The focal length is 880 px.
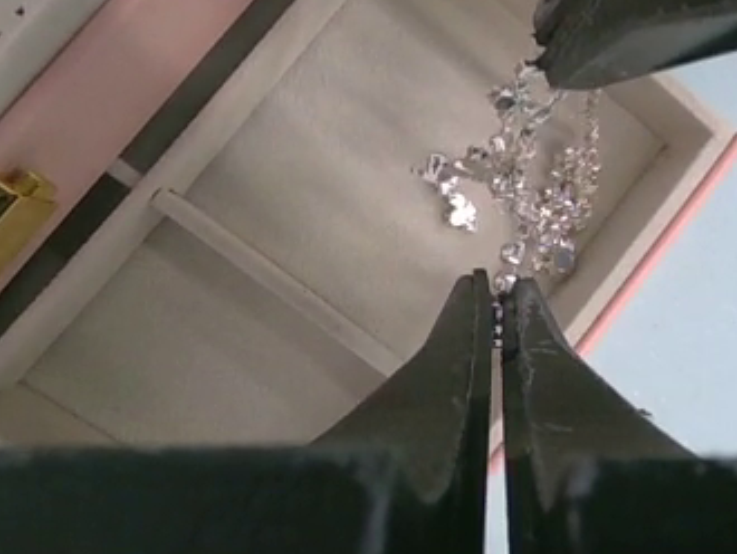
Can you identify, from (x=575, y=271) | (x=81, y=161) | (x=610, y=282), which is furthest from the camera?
(x=575, y=271)

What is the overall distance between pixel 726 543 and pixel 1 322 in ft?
0.53

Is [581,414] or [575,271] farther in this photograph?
[575,271]

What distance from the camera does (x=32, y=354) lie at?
179 mm

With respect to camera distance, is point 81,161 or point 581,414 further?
point 81,161

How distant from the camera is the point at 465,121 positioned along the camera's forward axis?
193mm

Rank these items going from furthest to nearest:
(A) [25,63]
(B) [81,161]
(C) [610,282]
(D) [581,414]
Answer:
(C) [610,282], (B) [81,161], (A) [25,63], (D) [581,414]

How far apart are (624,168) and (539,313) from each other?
80mm

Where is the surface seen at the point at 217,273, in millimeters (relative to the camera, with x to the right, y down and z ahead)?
(-31, -1, 191)

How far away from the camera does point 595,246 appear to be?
19.0 cm

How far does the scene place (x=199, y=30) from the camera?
0.15 metres

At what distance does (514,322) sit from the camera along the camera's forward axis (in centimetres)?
12.5

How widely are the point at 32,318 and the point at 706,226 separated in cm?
14.5

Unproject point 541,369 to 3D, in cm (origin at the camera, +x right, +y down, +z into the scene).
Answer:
(2.1, 1.1, 10.5)

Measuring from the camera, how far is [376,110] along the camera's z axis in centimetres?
19.2

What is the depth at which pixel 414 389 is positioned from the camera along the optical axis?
10.1 cm

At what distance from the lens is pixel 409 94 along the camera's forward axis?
192mm

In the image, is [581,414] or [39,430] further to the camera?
[39,430]

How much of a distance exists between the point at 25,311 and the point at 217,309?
38 millimetres

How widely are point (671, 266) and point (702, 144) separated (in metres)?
0.04

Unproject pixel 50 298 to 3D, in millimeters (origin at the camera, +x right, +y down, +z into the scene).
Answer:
(-56, 3, 168)

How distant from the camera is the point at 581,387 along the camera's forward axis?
0.10 metres

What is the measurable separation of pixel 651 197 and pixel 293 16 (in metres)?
0.08
